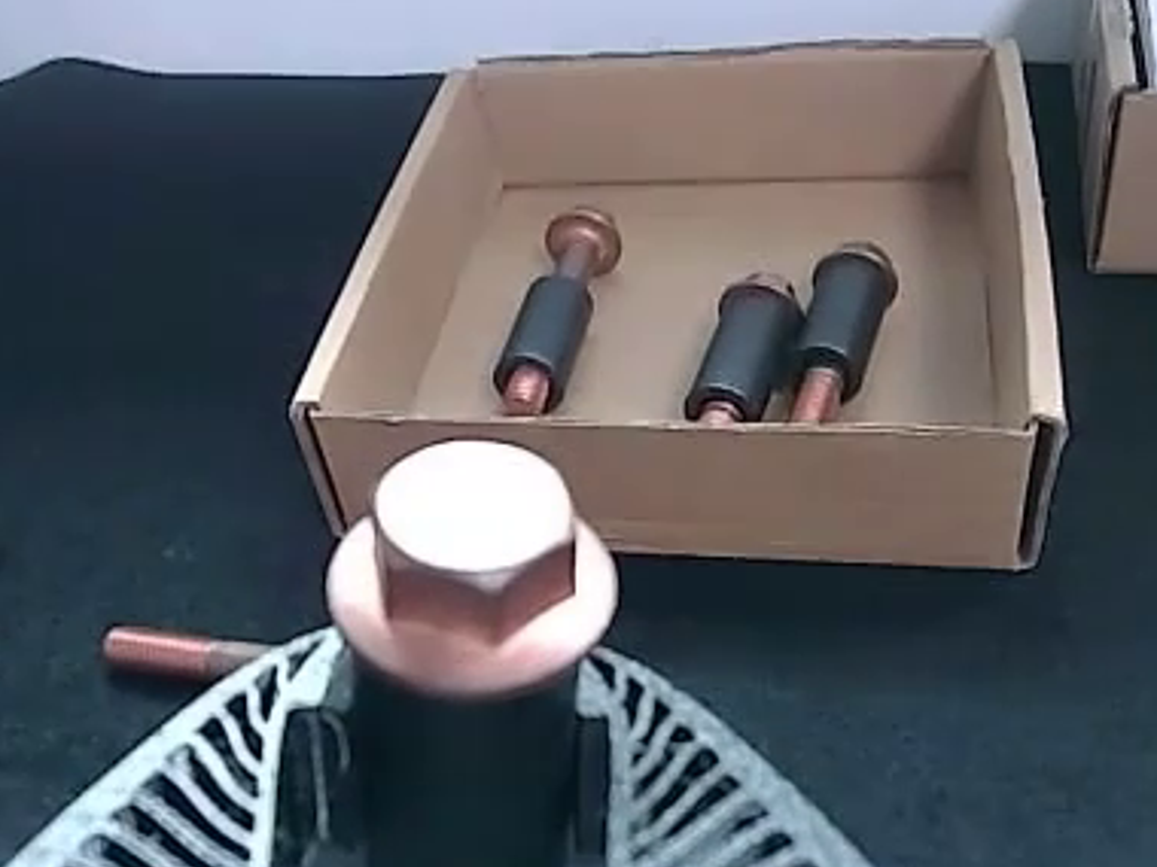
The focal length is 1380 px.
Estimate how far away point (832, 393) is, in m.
0.318
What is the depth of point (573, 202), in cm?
41.0
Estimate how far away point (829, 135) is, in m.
0.390
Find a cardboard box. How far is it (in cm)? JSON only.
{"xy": [735, 162], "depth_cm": 39.9}
